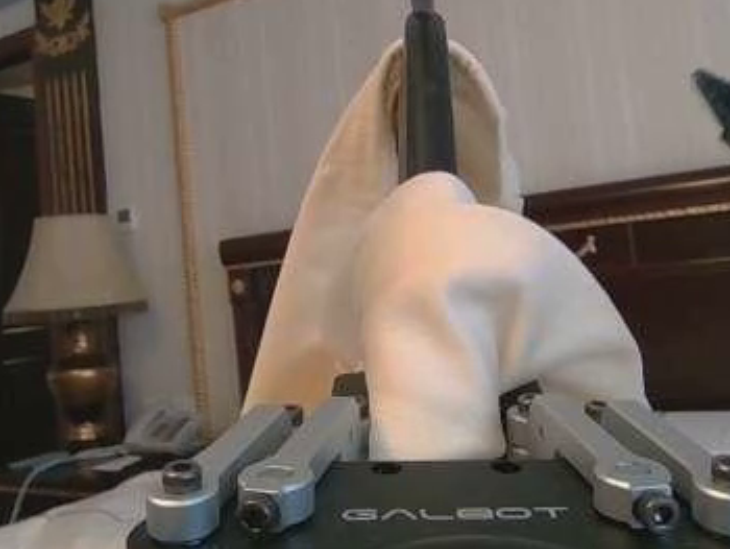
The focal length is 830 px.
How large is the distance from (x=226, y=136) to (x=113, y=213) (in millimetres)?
564

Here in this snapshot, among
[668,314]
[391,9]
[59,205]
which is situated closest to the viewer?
[668,314]

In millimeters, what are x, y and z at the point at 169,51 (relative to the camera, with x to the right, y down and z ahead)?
(-646, -741, 2689)

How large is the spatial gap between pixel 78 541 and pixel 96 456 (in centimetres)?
99.9

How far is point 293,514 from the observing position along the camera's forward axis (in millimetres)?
144

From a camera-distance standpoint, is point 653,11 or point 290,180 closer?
point 653,11

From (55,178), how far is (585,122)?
1960 mm

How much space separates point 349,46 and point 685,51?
3.064 ft

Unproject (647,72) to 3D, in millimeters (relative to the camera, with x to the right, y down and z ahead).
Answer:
(669, -478, 1892)

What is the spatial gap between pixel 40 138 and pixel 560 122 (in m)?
1.98

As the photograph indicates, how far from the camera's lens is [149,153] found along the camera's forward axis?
2772 millimetres

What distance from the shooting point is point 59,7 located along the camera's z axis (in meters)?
2.95

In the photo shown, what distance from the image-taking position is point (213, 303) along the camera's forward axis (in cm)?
263.9

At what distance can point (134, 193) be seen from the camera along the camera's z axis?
2.81m

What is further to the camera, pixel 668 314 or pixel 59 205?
pixel 59 205

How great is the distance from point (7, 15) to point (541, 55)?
220.5 cm

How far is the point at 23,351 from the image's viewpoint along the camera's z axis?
3.65 metres

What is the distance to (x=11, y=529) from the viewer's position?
65.83 inches

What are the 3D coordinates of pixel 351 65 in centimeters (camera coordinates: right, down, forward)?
(-3.8, -60.1, 232.8)

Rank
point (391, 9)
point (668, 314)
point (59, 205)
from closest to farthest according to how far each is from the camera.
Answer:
1. point (668, 314)
2. point (391, 9)
3. point (59, 205)

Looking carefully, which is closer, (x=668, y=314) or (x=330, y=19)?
(x=668, y=314)

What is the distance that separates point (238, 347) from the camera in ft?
8.25

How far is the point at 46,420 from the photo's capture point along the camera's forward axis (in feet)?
12.05
